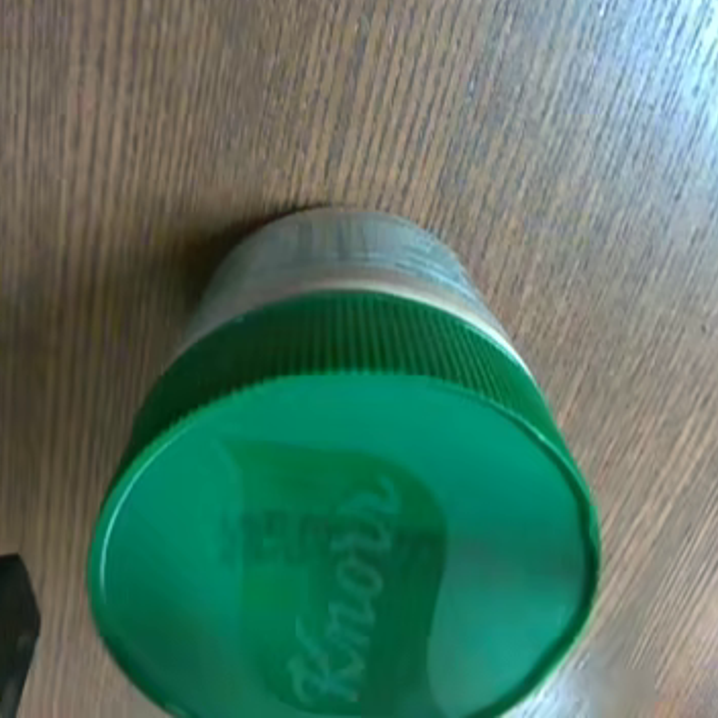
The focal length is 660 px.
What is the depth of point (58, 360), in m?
0.157
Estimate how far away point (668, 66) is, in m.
0.140
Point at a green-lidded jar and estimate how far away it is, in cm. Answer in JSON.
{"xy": [345, 543], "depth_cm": 8.2}
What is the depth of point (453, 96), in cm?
14.0
